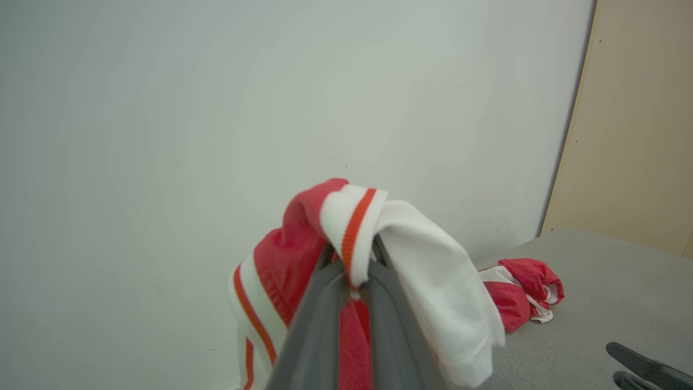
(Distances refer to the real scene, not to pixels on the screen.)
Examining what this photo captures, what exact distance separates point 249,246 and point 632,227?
157.9 centimetres

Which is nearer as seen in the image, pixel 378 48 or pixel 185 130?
pixel 185 130

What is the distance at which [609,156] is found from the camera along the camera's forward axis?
1.154 m

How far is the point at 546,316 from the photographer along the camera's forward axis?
48.6 centimetres

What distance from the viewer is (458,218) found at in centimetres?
100.3

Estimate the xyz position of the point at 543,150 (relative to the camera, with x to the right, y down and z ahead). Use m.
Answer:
(0.988, -0.283, 1.295)

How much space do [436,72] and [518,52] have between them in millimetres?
472

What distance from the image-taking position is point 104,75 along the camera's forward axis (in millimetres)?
376

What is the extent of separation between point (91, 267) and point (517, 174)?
4.753 ft

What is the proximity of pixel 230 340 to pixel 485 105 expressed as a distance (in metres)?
1.060

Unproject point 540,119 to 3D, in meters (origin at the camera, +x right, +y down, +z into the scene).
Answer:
(0.895, -0.406, 1.190)

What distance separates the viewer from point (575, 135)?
125.3 centimetres

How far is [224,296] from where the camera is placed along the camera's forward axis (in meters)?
0.569

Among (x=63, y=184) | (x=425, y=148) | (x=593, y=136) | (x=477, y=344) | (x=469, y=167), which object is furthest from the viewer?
(x=593, y=136)

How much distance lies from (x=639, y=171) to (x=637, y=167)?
0.020 meters

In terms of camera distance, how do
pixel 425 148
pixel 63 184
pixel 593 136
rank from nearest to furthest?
pixel 63 184 → pixel 425 148 → pixel 593 136

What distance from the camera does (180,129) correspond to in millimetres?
450

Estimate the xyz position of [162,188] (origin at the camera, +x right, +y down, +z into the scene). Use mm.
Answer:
(-322, -33, 456)

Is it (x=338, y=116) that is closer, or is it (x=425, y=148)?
(x=338, y=116)

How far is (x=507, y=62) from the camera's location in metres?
0.929

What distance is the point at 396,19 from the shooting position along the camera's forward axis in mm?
632

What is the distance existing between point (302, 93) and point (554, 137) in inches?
55.97

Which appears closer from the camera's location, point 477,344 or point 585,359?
point 477,344
